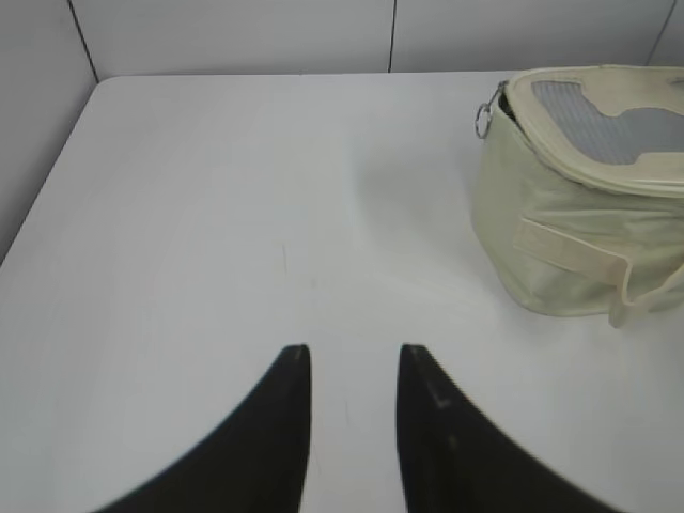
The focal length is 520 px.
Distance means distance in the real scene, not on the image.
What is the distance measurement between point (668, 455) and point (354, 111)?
0.440 m

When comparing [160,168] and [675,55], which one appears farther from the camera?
[675,55]

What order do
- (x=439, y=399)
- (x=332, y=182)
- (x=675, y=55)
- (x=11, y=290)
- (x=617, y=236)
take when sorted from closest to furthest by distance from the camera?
1. (x=439, y=399)
2. (x=617, y=236)
3. (x=11, y=290)
4. (x=332, y=182)
5. (x=675, y=55)

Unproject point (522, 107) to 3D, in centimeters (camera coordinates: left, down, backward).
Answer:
(-11.3, -8.3, -33.3)

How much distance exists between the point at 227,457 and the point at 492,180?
0.358 metres

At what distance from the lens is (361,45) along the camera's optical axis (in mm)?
677

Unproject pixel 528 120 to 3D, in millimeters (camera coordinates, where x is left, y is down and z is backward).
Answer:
(-114, -73, -324)

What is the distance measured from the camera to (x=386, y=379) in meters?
0.373

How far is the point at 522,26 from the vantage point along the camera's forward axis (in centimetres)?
70.0

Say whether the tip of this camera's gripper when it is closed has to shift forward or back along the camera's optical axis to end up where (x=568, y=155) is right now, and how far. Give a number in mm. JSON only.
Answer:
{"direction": "forward", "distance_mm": 181}

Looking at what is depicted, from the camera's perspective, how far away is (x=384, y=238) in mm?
470

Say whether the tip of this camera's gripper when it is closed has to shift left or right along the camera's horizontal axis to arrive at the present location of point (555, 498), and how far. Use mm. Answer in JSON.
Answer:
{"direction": "right", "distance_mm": 23}

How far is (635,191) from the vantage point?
29.1 cm

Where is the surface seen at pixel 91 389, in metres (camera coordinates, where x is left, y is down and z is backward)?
(0.172, 0.103, -0.364)

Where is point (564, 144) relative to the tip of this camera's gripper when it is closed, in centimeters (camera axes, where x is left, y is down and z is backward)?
(-12.7, -9.0, -18.8)

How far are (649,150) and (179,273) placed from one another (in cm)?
34.7

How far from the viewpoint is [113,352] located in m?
0.384

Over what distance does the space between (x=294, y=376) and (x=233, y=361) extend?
296 millimetres

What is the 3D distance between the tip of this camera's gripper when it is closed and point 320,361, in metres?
0.268

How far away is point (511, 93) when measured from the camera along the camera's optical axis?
34.3cm

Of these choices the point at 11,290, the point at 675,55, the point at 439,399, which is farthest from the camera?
the point at 675,55

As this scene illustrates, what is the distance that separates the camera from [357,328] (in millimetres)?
402

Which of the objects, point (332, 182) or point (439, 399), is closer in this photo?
point (439, 399)

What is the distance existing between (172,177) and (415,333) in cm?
28.5

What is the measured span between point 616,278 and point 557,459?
4.76 inches

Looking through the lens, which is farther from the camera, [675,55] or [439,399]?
[675,55]

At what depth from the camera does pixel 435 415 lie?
86mm
